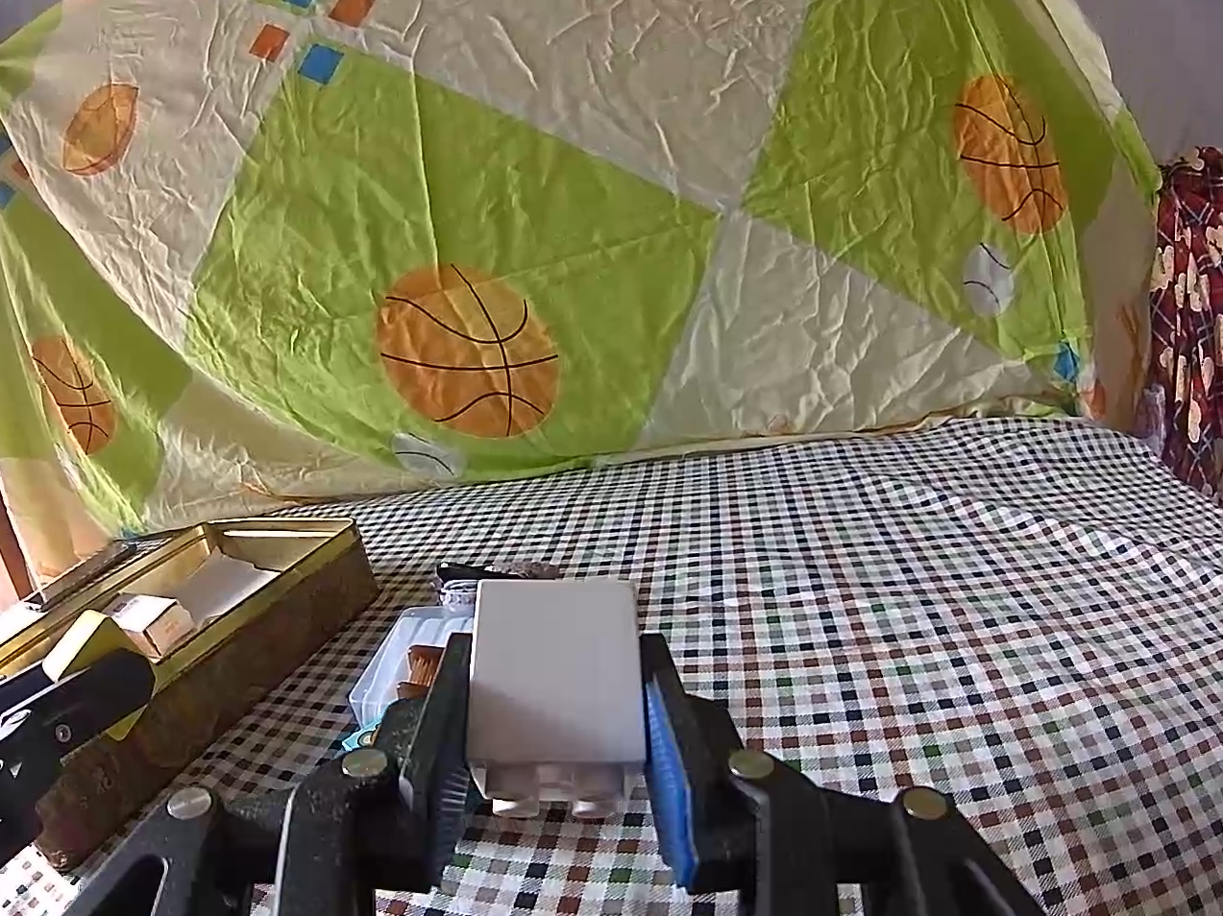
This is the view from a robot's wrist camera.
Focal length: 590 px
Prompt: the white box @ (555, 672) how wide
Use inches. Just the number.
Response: 1.2

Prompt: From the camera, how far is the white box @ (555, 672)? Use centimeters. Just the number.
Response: 10.2

